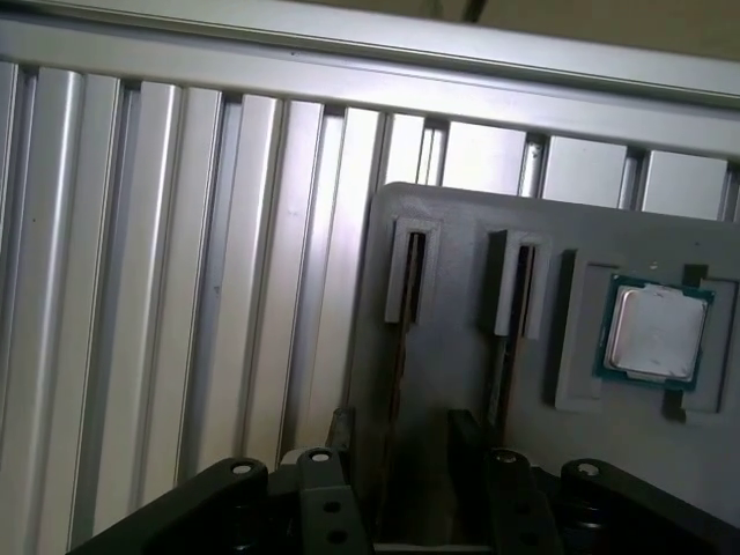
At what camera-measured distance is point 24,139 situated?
6.93 inches

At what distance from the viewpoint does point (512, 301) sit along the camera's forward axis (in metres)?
0.151

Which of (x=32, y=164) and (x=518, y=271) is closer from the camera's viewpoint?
(x=518, y=271)

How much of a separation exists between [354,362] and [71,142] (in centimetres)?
13.9

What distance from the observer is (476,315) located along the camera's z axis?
170mm

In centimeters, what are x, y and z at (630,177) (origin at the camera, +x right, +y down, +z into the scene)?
(10.1, -4.1, 17.6)

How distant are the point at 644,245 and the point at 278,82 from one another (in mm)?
150

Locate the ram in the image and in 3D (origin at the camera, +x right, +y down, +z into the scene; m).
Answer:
(400, 368), at (0.011, 0.031, 0.166)

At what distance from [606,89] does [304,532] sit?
0.185m

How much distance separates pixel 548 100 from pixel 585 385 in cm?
10.7

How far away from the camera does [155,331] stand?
179 mm

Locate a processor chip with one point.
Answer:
[653, 332]

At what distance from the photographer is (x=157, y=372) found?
0.179 meters

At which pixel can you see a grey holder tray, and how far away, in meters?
(464, 231), 0.168 meters

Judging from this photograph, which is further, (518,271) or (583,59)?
(583,59)

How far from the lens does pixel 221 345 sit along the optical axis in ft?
0.583

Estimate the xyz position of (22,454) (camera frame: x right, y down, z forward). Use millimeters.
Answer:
(-139, 69, 180)

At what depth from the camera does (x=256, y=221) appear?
176 mm

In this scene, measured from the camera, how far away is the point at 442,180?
0.175 meters
